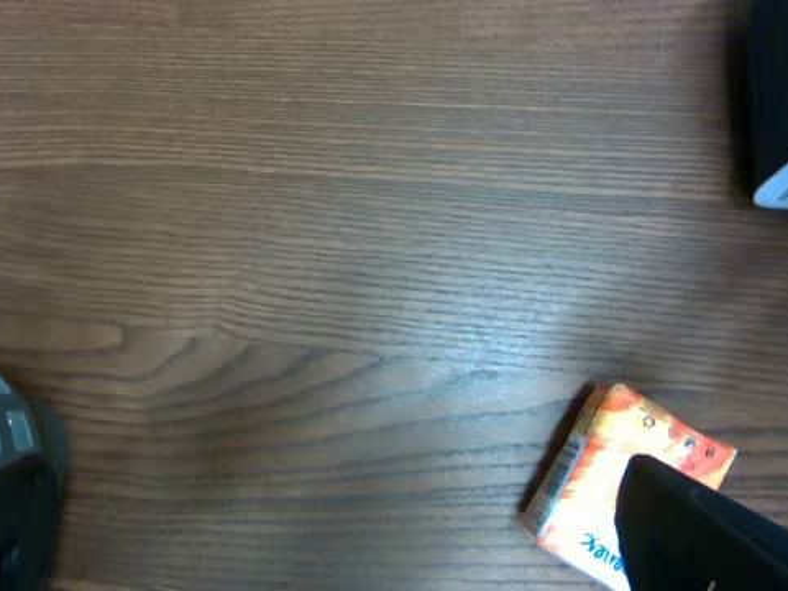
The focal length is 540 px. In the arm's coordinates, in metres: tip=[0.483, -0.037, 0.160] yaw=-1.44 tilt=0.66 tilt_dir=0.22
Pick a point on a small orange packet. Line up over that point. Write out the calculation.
Small orange packet: pixel (627, 427)
Spot straight below the gripper: (350, 435)
Gap right in the image ≈ 0.115 m
Gap up in the image ≈ 0.005 m
Image right, in the arm's axes = (cos(yaw), sin(yaw)) = (cos(-1.44), sin(-1.44)) = (0.130, -0.991)
Image up, in the arm's axes = (-sin(yaw), cos(yaw)) = (0.991, 0.130)
Move = gap right * image right + gap up * image up = 0.115 * (0.130, -0.991) + 0.005 * (0.991, 0.130) = (0.020, -0.113) m
New position = tip + move = (0.483, -0.037) + (0.020, -0.113) = (0.503, -0.150) m
Distance to move = sqrt(0.020^2 + (-0.113)^2) = 0.115 m
Lined up before the move (within 0.02 m)? 0.115 >= 0.02, so no
